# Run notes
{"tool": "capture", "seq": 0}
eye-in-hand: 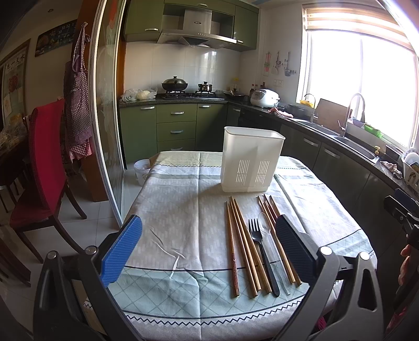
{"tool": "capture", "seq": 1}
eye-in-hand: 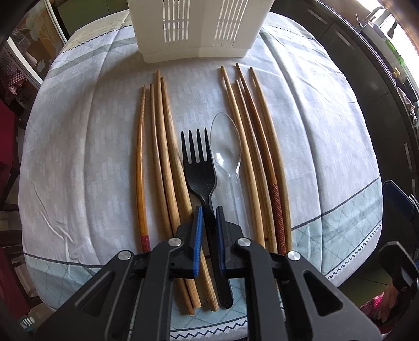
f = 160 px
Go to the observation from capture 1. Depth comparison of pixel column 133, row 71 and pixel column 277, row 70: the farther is pixel column 277, row 70.
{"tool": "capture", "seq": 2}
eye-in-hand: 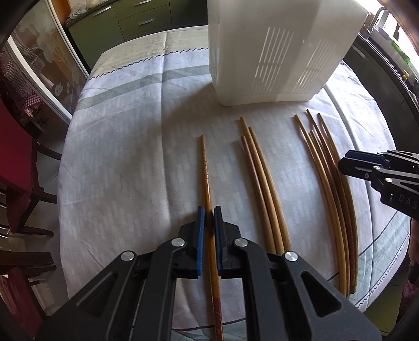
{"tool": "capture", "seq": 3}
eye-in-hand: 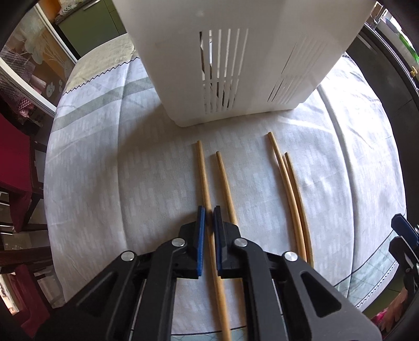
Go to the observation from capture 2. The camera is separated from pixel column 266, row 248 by 0.12 m.
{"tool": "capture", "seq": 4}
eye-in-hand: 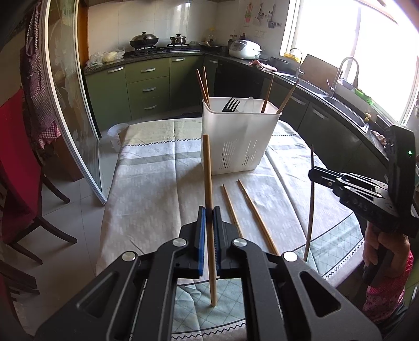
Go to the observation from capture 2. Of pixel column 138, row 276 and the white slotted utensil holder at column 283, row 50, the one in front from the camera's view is pixel column 138, row 276.
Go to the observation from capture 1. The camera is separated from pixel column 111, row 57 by 0.15 m.
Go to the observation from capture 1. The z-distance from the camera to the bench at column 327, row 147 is 0.16 m.
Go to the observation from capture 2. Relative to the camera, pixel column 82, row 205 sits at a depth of 0.13 m.
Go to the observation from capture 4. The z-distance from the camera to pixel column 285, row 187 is 0.36 m.
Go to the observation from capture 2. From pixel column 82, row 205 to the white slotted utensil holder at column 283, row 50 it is 0.24 m.
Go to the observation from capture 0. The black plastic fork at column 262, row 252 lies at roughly 0.26 m from the camera.
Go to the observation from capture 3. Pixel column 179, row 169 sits 0.14 m from the camera.
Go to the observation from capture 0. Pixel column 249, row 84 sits 2.07 m from the camera.
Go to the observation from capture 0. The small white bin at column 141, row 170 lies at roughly 1.50 m from the camera.
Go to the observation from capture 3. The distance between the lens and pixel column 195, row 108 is 0.12 m.
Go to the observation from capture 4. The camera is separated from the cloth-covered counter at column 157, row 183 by 0.34 m.
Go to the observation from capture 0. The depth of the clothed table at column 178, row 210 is 0.35 m.
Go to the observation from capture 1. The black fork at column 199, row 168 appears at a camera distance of 0.13 m.
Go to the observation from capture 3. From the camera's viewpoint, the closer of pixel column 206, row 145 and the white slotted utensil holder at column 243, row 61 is the white slotted utensil holder at column 243, row 61.
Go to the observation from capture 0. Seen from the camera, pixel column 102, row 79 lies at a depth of 0.78 m.
